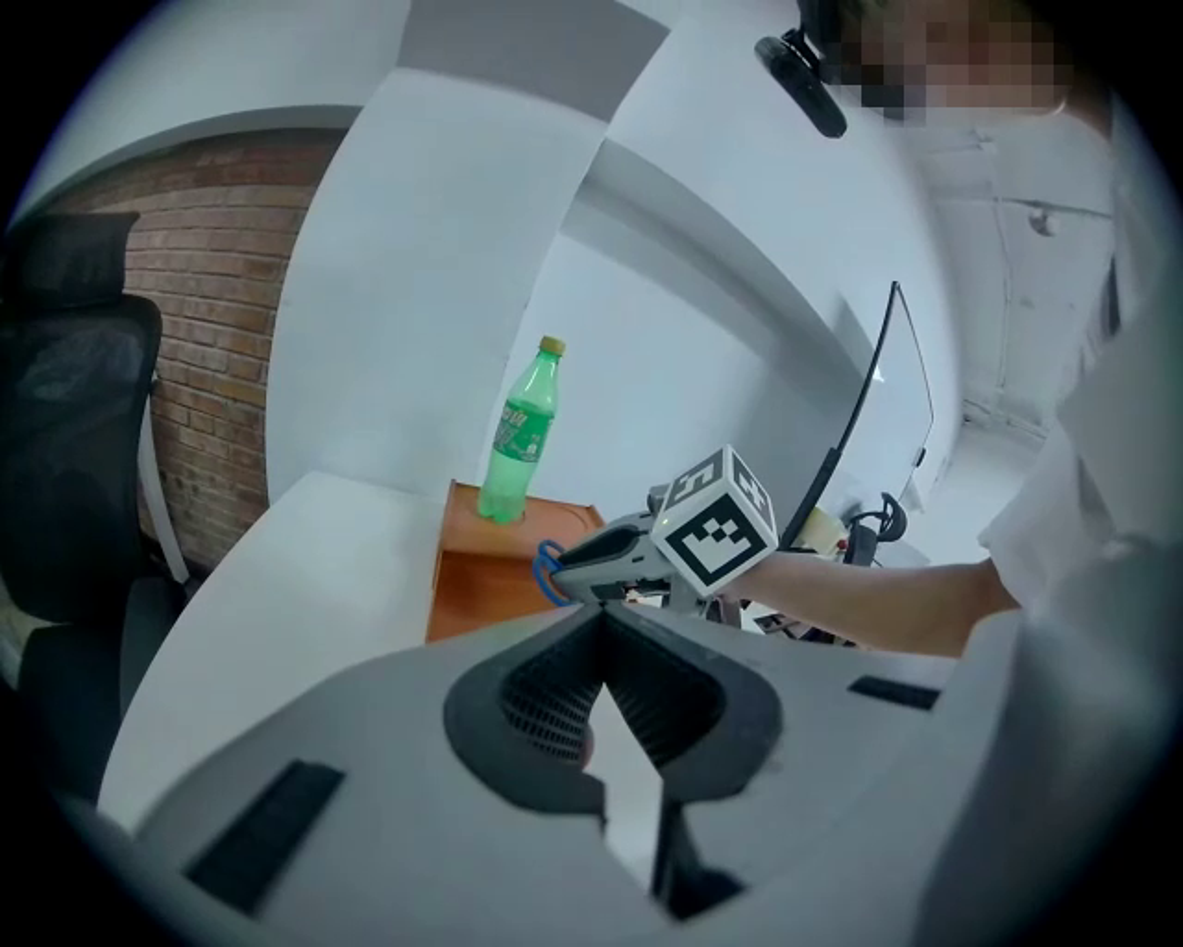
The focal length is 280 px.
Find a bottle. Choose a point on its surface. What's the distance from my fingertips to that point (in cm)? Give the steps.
Where the fingertips would meet: at (612, 597), depth ~ 11.0 cm
Bottle: at (520, 442), depth ~ 31.5 cm
Forward = object depth - fingertip depth = 31.5 - 11.0 = 20.5 cm
Right of the fingertips ~ -9.2 cm
Down from the fingertips ~ -8.4 cm
Distance = sqrt(forward**2 + right**2 + down**2) = sqrt(20.5**2 + (-9.2)**2 + (-8.4)**2) = 24.0 cm
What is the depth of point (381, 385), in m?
0.36
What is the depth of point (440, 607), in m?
0.27
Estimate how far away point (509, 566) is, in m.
0.33
